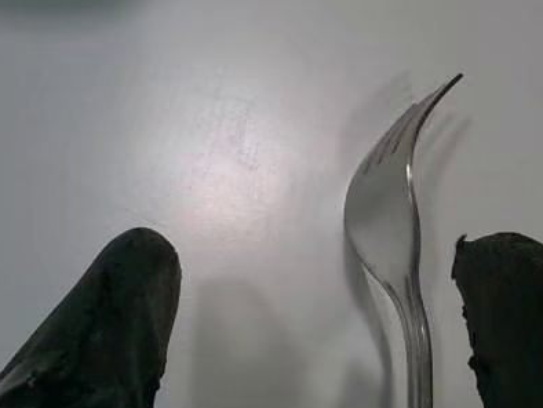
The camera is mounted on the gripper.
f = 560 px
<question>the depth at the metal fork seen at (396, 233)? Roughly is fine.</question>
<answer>128 mm</answer>
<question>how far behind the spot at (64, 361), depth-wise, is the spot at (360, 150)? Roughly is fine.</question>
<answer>88 mm</answer>
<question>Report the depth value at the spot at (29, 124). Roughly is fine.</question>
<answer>130 mm</answer>
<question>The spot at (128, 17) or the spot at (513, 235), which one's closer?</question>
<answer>the spot at (513, 235)</answer>
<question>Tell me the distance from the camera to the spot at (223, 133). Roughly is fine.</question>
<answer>144 mm</answer>
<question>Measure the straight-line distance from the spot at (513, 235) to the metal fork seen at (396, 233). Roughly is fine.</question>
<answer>38 mm</answer>
